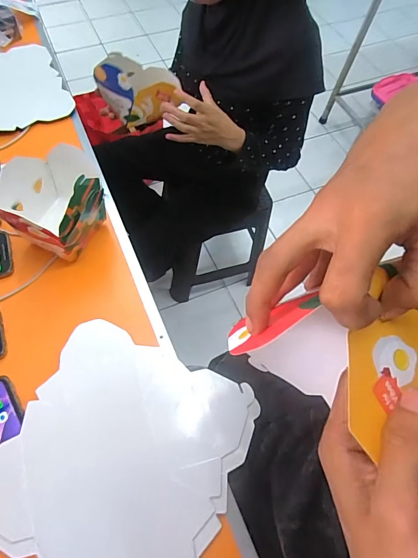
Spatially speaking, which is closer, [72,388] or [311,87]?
[72,388]

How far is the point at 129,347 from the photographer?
49.2cm

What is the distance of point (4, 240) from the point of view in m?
0.547

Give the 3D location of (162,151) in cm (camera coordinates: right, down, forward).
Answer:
(-13.5, -36.6, 101.2)

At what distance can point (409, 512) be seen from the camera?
18.1 centimetres

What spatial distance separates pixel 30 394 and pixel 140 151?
0.777 metres

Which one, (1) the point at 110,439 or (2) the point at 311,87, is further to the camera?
(2) the point at 311,87

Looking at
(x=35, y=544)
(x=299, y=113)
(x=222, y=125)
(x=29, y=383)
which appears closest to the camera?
(x=35, y=544)

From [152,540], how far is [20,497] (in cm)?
15.1

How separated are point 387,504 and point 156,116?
0.710 m

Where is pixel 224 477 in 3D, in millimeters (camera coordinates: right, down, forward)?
(15, 220, 444)

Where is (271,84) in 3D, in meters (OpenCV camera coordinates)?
(0.121, -0.387, 0.710)

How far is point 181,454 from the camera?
0.454 meters

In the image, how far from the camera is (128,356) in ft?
1.602

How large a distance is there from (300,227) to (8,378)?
428 mm

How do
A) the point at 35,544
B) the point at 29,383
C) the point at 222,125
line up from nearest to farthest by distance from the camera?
the point at 35,544 → the point at 29,383 → the point at 222,125

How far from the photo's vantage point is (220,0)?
63.6 cm

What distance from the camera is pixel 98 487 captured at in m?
0.430

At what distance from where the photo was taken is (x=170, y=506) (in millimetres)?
432

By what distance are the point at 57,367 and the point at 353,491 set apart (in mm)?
373

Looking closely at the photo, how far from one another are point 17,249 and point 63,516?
0.355 meters

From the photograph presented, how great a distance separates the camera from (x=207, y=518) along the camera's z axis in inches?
16.80
